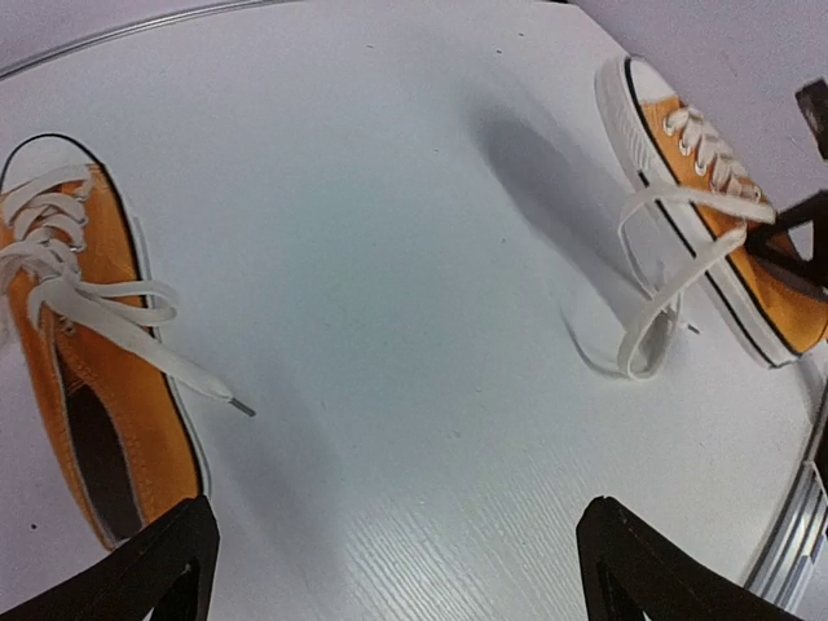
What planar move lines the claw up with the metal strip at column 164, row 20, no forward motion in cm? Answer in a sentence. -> Lining up the fingers on the metal strip at column 164, row 20 means moving them 22.6 cm left and 19.3 cm up.
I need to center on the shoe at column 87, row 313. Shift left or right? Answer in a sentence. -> Measured against the claw, the shoe at column 87, row 313 lies left.
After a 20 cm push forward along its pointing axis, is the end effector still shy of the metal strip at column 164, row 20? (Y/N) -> Y
